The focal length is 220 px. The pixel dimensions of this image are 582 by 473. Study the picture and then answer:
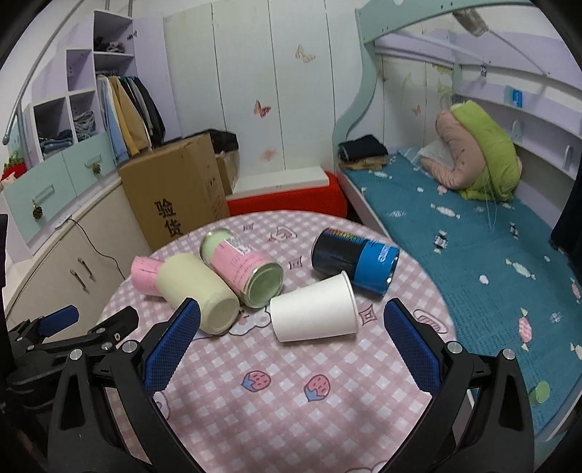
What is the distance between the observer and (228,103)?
133.6 cm

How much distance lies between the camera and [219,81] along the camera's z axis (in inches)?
48.45

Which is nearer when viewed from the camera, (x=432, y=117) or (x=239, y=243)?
(x=239, y=243)

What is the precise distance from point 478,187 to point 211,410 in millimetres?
1459

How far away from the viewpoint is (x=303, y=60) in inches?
47.07

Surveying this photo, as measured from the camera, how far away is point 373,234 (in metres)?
0.394

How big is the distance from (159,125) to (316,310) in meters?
1.590

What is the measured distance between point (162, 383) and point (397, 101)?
1912mm

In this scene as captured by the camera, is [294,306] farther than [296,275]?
No

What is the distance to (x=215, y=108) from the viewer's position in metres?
1.342

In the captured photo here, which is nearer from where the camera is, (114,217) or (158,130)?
(114,217)

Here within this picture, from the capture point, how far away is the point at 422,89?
1281mm

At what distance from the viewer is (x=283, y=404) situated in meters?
0.182

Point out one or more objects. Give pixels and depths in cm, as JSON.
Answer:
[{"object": "pink cup", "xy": [146, 277], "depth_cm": 29.0}, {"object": "black-and-blue can", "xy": [355, 264], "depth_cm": 26.8}, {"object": "table cloth", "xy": [291, 400], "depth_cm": 18.6}, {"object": "pink-and-green can", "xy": [242, 267], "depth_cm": 27.0}, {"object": "blue cover", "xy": [473, 237], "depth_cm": 73.4}, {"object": "white paper cup", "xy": [315, 313], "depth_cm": 21.6}]

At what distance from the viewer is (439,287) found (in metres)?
0.584

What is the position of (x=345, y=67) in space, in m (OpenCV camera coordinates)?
(0.390, -1.199, 1.231)

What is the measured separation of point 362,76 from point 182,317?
1760mm

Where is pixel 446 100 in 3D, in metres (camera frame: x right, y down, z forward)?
(1.329, -1.165, 1.310)
